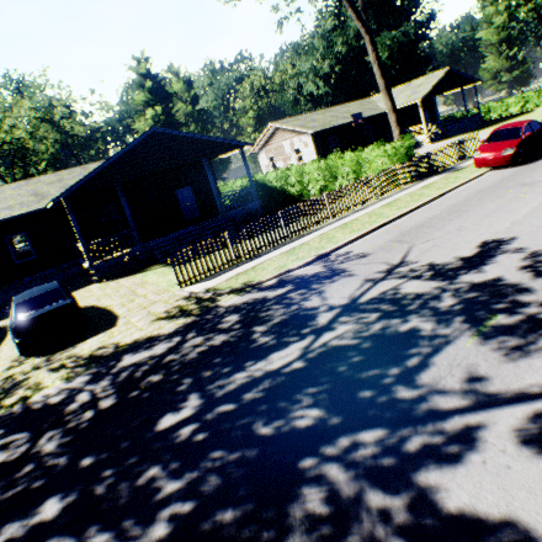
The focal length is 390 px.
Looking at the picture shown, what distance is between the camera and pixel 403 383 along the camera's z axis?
570 cm

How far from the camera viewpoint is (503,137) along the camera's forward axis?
56.6 feet

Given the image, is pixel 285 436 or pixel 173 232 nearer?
pixel 285 436

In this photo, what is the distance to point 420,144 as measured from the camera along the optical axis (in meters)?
38.3

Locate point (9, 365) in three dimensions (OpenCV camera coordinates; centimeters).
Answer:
(-760, 265, 1199)

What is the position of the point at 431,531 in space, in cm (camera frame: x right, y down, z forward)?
(143, 227, 377)

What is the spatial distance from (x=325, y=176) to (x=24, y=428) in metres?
20.5

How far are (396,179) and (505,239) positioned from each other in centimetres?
1064

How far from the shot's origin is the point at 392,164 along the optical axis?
20.2 m

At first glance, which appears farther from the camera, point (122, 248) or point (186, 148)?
point (122, 248)

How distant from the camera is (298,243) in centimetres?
1495

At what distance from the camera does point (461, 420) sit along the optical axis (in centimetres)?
479

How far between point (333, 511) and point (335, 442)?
35.7 inches

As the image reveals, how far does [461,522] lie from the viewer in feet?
12.3

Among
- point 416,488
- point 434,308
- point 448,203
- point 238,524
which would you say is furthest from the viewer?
point 448,203

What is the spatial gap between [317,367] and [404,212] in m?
9.64

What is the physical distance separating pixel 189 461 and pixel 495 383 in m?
4.12

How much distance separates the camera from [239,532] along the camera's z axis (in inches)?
172

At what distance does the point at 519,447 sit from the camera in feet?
13.9

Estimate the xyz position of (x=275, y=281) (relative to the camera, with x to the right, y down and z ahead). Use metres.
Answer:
(0.14, 0.25, 11.69)

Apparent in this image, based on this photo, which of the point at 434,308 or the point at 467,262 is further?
the point at 467,262

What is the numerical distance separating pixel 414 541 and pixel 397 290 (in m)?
5.44

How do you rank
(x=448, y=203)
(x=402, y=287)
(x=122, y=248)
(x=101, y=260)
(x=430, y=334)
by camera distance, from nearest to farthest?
(x=430, y=334) < (x=402, y=287) < (x=448, y=203) < (x=101, y=260) < (x=122, y=248)
